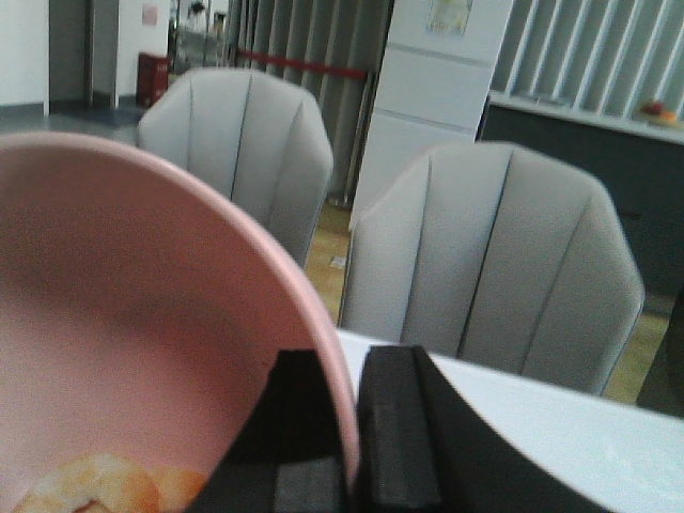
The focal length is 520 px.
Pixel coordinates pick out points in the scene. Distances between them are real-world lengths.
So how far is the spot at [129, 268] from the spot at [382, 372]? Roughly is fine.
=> Measured point to point, the spot at [129, 268] and the spot at [382, 372] are 8 centimeters apart.
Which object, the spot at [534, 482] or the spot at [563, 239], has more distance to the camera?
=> As for the spot at [534, 482] and the spot at [563, 239], the farther away is the spot at [563, 239].
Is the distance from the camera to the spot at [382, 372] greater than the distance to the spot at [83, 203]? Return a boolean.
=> False
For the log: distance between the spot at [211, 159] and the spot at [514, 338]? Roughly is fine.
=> In the real scene, the spot at [211, 159] and the spot at [514, 338] are separated by 89 centimeters, point to point.
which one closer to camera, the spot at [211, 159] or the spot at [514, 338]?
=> Between the spot at [514, 338] and the spot at [211, 159], the nearer to the camera turns out to be the spot at [514, 338].
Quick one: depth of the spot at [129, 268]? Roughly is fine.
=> Along the camera's viewing axis, the spot at [129, 268] is 14 centimeters out.
